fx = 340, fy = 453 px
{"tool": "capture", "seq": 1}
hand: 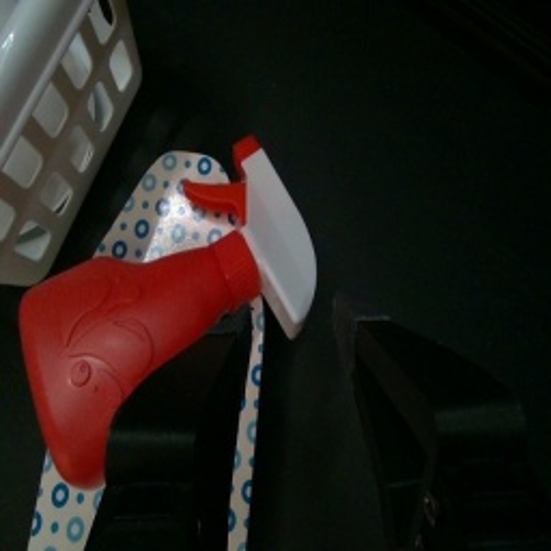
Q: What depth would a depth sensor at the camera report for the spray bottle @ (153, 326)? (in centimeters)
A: 15.2 cm.
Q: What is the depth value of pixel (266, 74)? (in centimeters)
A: 26.4 cm.
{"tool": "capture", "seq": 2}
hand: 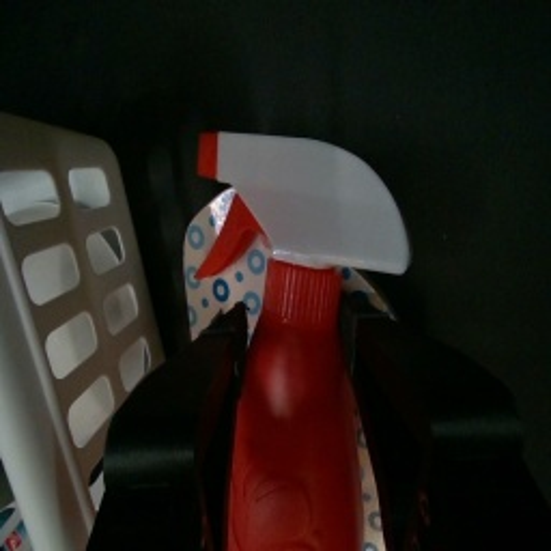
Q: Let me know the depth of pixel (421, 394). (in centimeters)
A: 7.7 cm.
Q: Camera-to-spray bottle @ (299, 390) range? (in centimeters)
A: 12.2 cm.
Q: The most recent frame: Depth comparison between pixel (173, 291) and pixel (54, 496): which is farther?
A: Pixel (173, 291).
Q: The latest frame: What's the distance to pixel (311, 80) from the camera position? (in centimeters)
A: 16.9 cm.
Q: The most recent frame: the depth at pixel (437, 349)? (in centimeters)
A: 9.3 cm.
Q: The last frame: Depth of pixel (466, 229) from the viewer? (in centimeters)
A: 16.4 cm.
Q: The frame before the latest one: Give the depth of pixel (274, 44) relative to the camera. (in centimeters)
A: 26.9 cm.
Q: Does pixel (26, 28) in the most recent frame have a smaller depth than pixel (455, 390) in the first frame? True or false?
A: False.
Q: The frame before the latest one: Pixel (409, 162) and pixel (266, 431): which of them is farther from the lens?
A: Pixel (409, 162).
